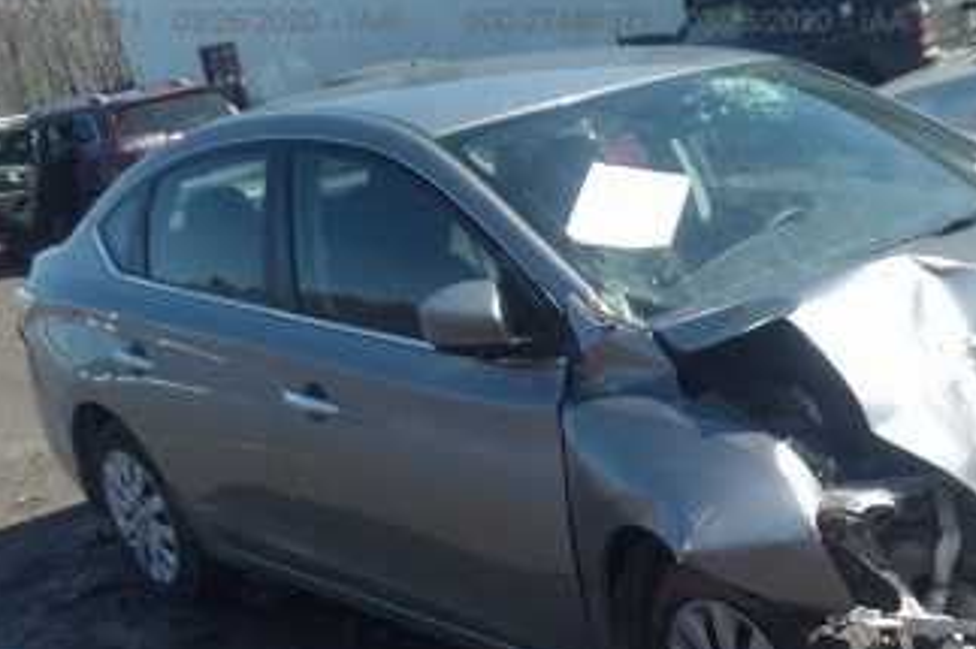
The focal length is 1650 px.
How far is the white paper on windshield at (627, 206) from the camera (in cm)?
423.0
